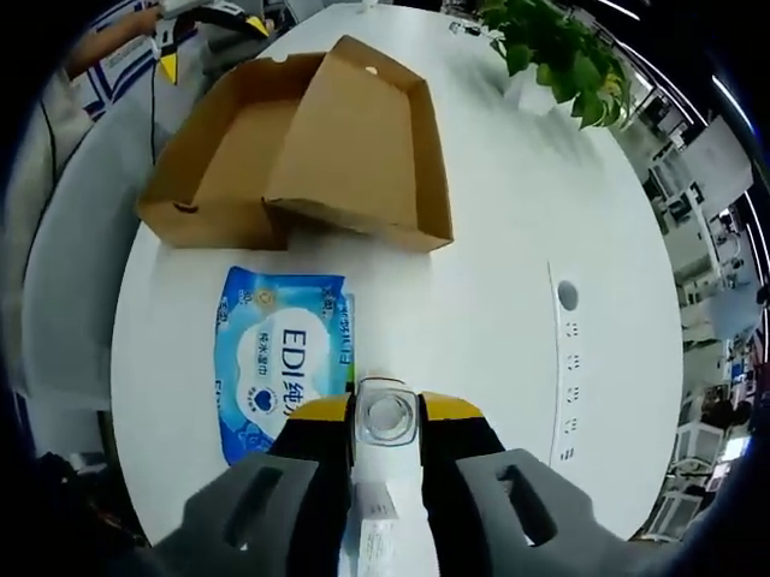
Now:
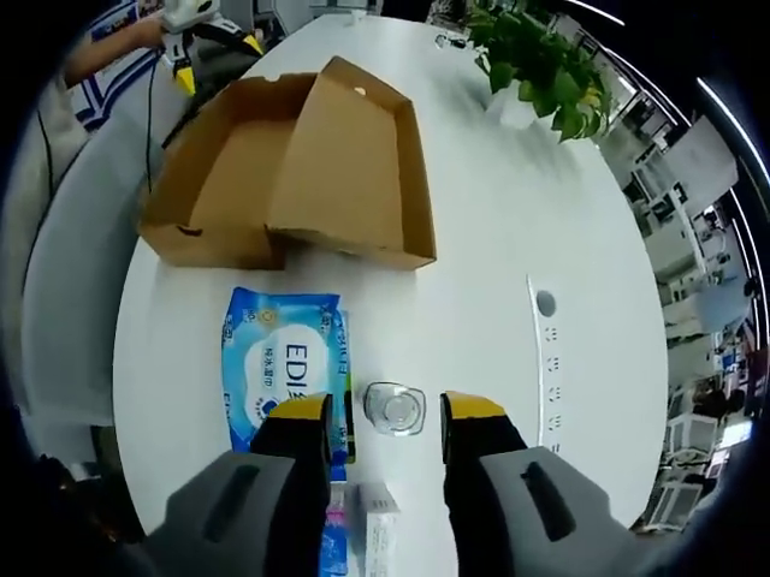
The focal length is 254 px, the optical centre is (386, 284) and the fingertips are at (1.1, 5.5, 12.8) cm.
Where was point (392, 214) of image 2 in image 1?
[405, 192]
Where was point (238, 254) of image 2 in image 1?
[240, 233]
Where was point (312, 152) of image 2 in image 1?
[317, 125]
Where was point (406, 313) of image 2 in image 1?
[418, 298]
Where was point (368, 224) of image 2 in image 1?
[378, 199]
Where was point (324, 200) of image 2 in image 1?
[329, 173]
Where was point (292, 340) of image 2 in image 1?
[290, 325]
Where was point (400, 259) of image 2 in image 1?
[413, 238]
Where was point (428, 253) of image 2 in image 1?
[444, 233]
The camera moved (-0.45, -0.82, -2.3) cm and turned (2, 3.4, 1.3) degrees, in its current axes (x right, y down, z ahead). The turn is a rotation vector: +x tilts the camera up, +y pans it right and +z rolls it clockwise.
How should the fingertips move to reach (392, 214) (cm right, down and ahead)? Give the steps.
Same point in image 1: (405, 192)
Lens distortion: too large to triangulate
Depth by eye: about 28.4 cm
Right of the camera: about 0.7 cm
Down from the camera: about -8.0 cm
Offset = (right, down, depth) - fingertips = (0.7, -8.0, 28.4) - (1.1, 5.5, 12.8) = (-0.4, -13.5, 15.6) cm
Between the fingers? no
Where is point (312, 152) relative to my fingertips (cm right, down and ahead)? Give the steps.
Same point in image 1: (317, 125)
Lens distortion: too large to triangulate
Depth by eye: about 22.8 cm
Right of the camera: about -7.6 cm
Down from the camera: about -13.6 cm
Offset = (right, down, depth) - fingertips = (-7.6, -13.6, 22.8) - (1.1, 5.5, 12.8) = (-8.7, -19.1, 10.0) cm
Between the fingers? no
